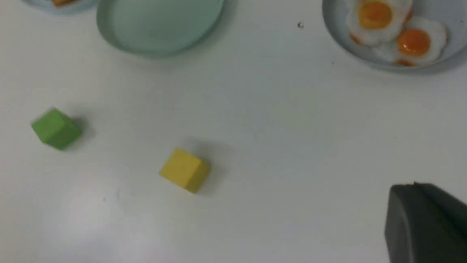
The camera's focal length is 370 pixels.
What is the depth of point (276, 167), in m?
0.413
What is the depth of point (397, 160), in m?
0.397
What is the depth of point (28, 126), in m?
0.484
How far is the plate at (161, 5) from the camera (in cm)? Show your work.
True size ≈ 18.1 cm
Opposite edges: (97, 13), (220, 13)
Size in pixels = 220 − 97 = 123 px
Depth = focal length × true size ÷ size in pixels = 370 × 18.1 ÷ 123 = 54.4 cm
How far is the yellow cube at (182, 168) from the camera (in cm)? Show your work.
True size ≈ 4.5 cm
Opposite edges: (168, 160), (203, 180)
Size in pixels = √((203 − 168)² + (180 − 160)²) = 40 px
Depth = focal length × true size ÷ size in pixels = 370 × 4.5 ÷ 40 = 41.6 cm
